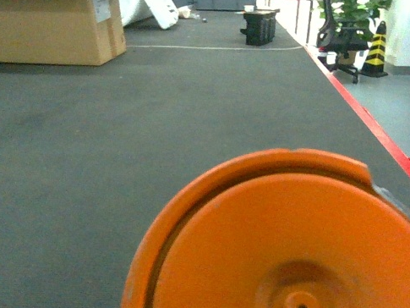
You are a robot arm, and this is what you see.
Judging by eye, the orange cap seen at (x=301, y=273) is 7.3 cm from the camera.
From where the picture was taken, the spot at pixel (x=217, y=80) is about 105.9 cm away.
The estimated depth of the spot at pixel (x=326, y=248) from the camera is 7.1 cm.
In this image, the depth of the spot at pixel (x=394, y=179) is roughly 53.7 cm.
Relative to the camera, the spot at pixel (x=248, y=46) sits at a depth of 155.5 cm.
Of the spot at pixel (x=132, y=4) and the spot at pixel (x=9, y=267), the one nearer the lens is the spot at pixel (x=9, y=267).
The range from the camera to the spot at pixel (x=63, y=144) is 66.8 cm.
